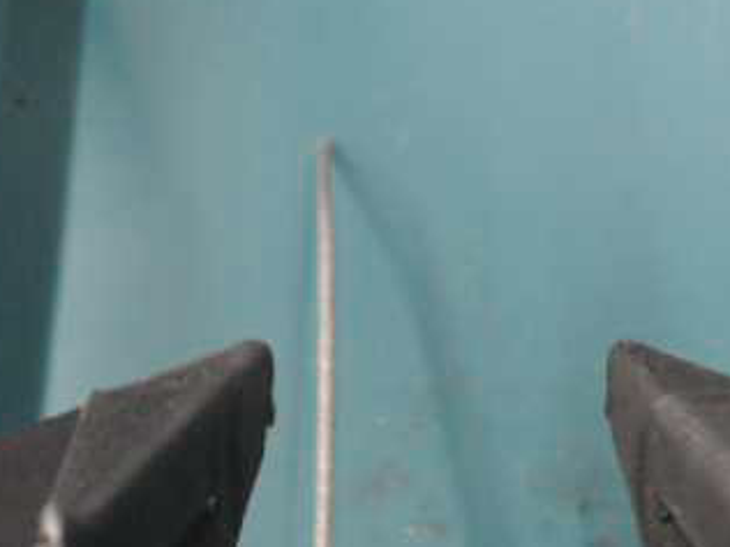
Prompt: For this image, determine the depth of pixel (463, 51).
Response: 0.255 metres.

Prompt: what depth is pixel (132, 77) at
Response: 0.258 metres.

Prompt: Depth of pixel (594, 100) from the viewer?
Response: 0.250 metres.

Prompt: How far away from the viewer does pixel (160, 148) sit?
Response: 0.252 metres.

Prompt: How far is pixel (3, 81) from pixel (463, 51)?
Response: 0.078 metres.

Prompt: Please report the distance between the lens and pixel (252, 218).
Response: 0.246 metres.

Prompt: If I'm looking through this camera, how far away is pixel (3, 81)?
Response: 0.259 metres.

